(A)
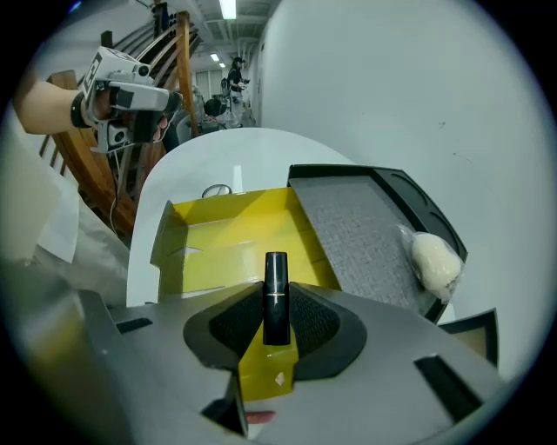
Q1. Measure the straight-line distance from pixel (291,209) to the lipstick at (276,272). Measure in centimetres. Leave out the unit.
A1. 10.6

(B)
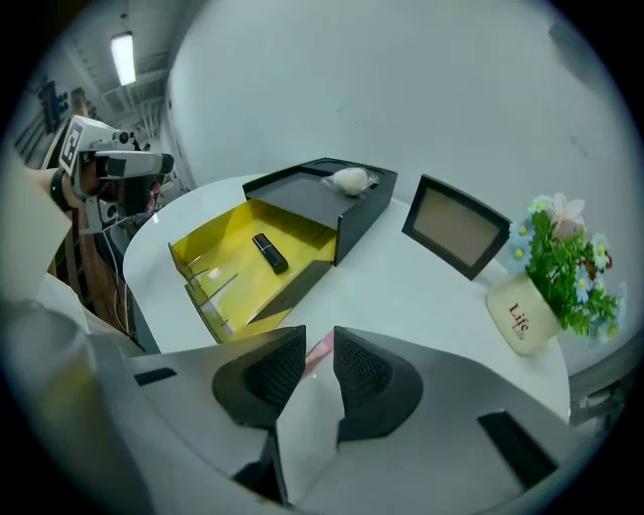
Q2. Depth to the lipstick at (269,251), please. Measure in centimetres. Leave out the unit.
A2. 19.3

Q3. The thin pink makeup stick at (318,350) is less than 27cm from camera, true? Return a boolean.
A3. true

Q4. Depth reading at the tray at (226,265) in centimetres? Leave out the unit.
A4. 20.7

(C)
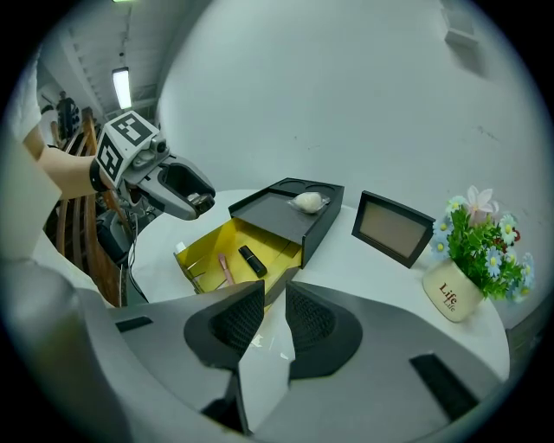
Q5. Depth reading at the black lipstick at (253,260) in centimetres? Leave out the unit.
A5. 22.6

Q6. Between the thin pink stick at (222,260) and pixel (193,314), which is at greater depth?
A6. thin pink stick at (222,260)

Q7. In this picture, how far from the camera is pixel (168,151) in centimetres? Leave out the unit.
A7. 17.2

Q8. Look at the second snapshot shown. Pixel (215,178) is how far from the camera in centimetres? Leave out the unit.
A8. 119.3

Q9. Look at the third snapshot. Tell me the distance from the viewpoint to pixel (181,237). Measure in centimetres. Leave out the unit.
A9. 35.0

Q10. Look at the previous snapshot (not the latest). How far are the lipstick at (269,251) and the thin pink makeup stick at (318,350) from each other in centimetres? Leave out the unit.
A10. 13.1

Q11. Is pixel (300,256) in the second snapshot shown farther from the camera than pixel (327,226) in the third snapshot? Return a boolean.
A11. false

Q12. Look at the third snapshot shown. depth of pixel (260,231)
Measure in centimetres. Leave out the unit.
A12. 32.8

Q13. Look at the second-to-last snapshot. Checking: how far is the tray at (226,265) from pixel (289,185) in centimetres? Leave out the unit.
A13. 17.8

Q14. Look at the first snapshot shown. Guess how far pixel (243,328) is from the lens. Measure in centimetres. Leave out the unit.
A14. 7.2

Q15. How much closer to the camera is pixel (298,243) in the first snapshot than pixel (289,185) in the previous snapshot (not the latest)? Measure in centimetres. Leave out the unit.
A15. 10.0

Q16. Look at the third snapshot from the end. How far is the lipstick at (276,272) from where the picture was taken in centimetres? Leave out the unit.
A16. 12.2

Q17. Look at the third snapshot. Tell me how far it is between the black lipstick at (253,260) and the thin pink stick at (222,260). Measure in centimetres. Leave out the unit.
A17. 7.4

